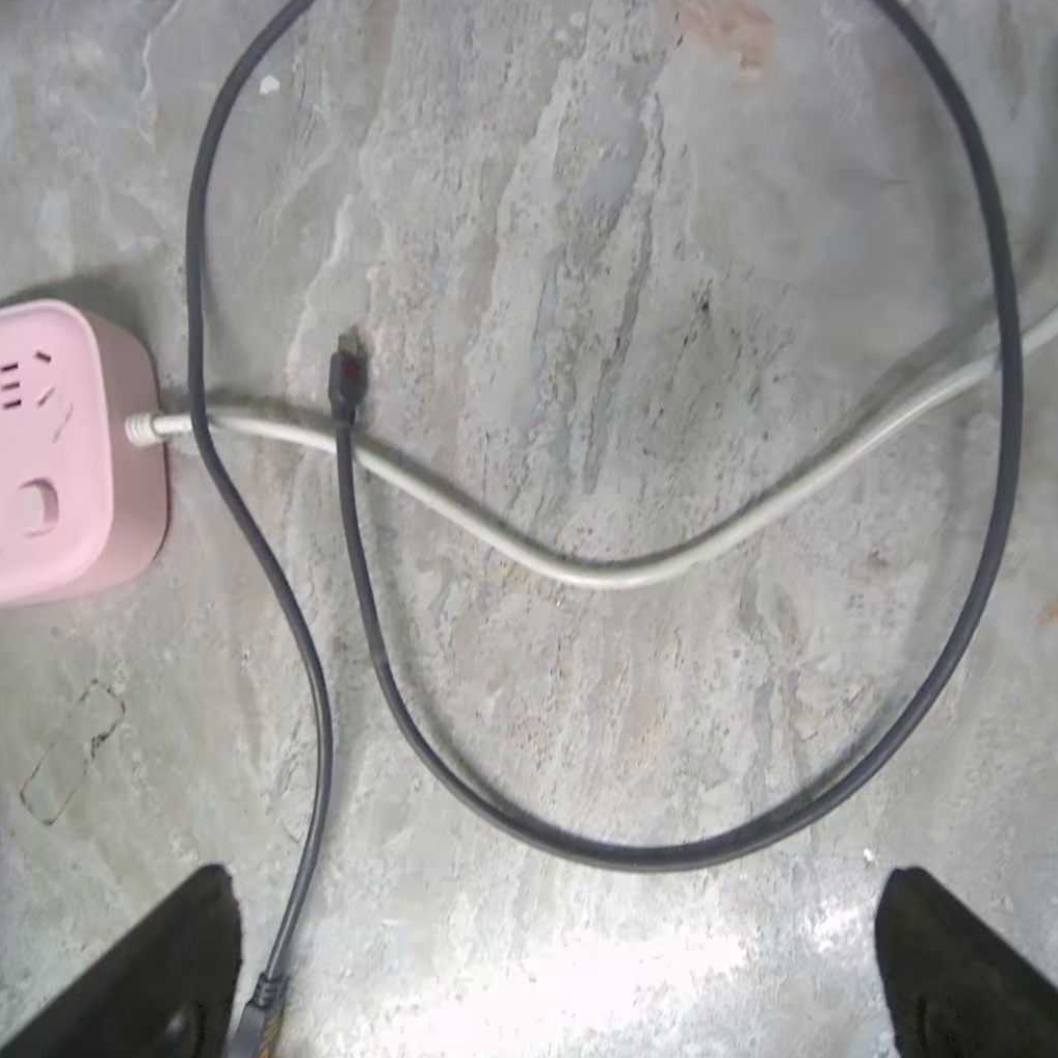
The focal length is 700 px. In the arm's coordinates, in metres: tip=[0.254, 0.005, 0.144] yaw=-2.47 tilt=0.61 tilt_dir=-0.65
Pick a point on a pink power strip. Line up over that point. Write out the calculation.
Pink power strip: pixel (22, 495)
Spot straight below the gripper: (624, 729)
Error right in the image ≈ -0.208 m
Error up in the image ≈ 0.072 m
Image right, in the arm's axes = (cos(yaw), sin(yaw)) = (cos(-2.47), sin(-2.47)) = (-0.783, -0.622)
Image up, in the arm's axes = (-sin(yaw), cos(yaw)) = (0.622, -0.783)
Move = error right * image right + error up * image up = -0.208 * (-0.783, -0.622) + 0.072 * (0.622, -0.783) = (0.208, 0.073) m
Target = tip + move = (0.254, 0.005) + (0.208, 0.073) = (0.462, 0.078) m
Length of the move = sqrt(0.208^2 + 0.073^2) = 0.220 m
Lined up before moving (within 0.02 m)? 0.220 >= 0.02, so no
